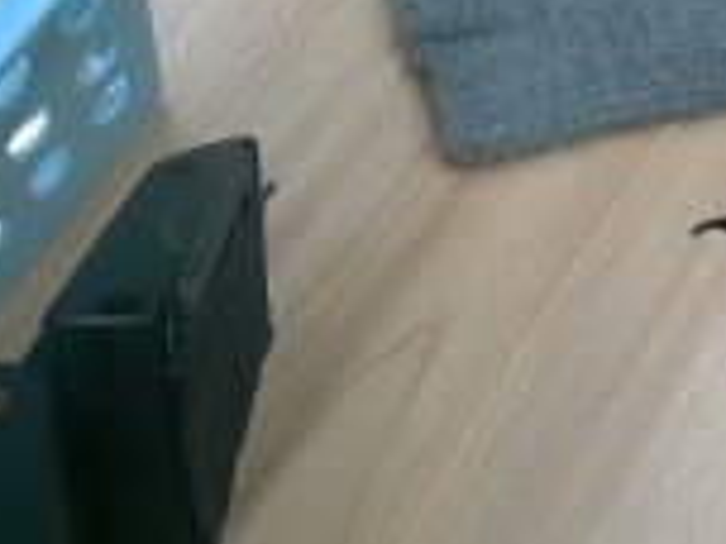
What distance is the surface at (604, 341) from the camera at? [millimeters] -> 185 millimeters
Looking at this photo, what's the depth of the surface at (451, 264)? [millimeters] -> 187 millimeters
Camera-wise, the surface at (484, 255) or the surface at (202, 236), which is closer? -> the surface at (202, 236)
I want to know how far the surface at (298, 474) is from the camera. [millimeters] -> 175 millimeters
